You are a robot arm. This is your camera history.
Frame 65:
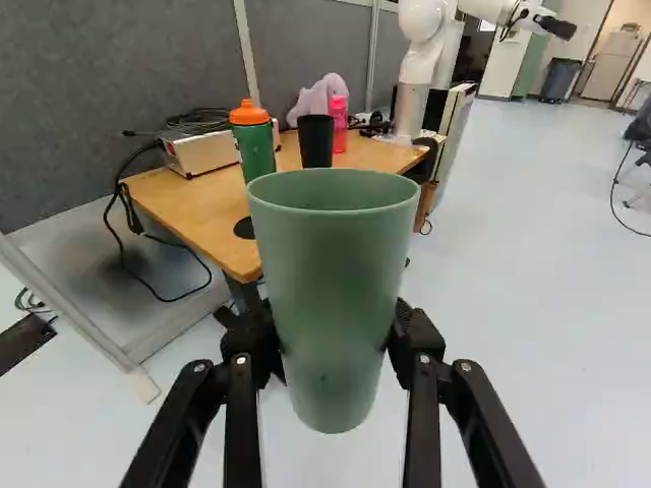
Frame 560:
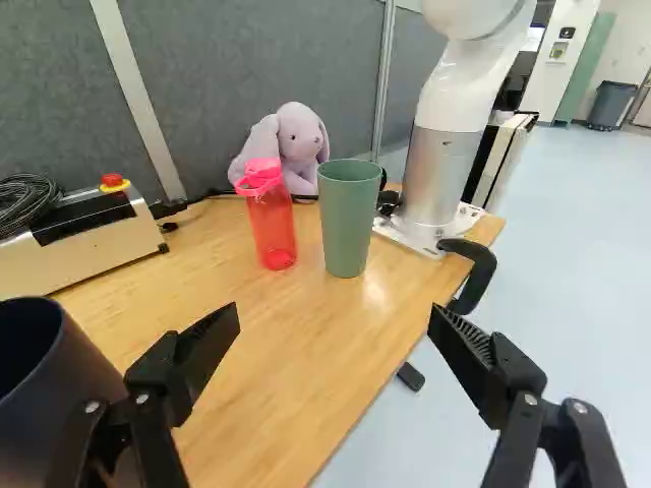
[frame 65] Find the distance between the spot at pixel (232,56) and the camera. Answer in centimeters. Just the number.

80.6

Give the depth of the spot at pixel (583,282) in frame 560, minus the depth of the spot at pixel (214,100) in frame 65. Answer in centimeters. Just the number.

54.1

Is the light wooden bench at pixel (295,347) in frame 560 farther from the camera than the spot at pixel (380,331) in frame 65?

yes

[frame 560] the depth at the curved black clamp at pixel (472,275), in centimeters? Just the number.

41.9

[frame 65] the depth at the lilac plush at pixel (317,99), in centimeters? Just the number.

94.1

